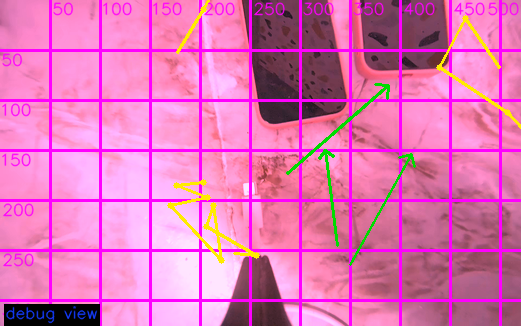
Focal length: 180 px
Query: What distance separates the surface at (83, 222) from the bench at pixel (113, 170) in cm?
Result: 4.4 cm
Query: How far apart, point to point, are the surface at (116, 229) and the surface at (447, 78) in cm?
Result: 29.9 cm
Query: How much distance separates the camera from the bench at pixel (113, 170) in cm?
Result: 14.9 cm
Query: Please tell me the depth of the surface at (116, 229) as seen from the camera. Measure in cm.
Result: 14.5 cm
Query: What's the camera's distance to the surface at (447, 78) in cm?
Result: 15.6 cm
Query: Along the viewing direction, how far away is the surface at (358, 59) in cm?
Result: 15.1 cm
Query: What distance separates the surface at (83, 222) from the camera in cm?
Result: 14.5 cm
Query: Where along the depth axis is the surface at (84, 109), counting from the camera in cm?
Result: 15.3 cm
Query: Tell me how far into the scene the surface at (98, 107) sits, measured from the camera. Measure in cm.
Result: 15.3 cm
